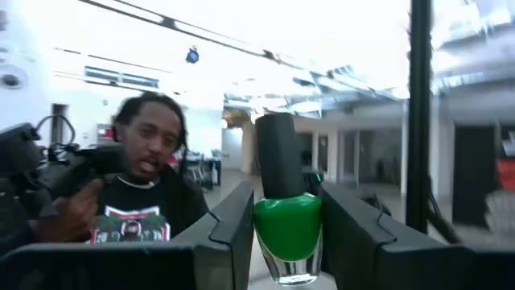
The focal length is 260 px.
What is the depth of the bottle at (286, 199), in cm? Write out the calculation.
True size ≈ 2.1 cm
Edges: (261, 200), (320, 199)
Apparent size = √((320 - 261)² + (200 - 199)²) = 59 px
Depth = focal length · true size / apparent size = 260 · 2.1 / 59 = 9.3 cm
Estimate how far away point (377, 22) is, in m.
3.466
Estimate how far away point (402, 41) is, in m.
3.762
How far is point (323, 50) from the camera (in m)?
3.949
